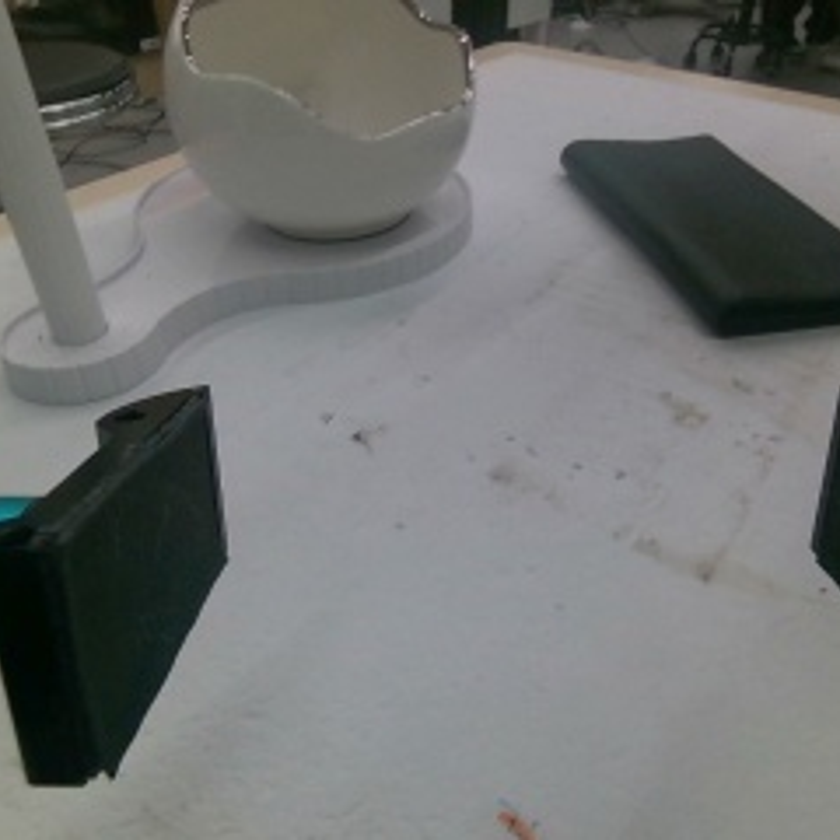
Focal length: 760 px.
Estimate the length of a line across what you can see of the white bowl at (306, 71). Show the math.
True size ≈ 12.3 cm
Edges: (173, 119), (470, 119)
Apparent size = 470 − 173 = 297 px
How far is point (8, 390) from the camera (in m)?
0.280
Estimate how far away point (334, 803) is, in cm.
16.6
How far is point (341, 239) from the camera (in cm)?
34.8
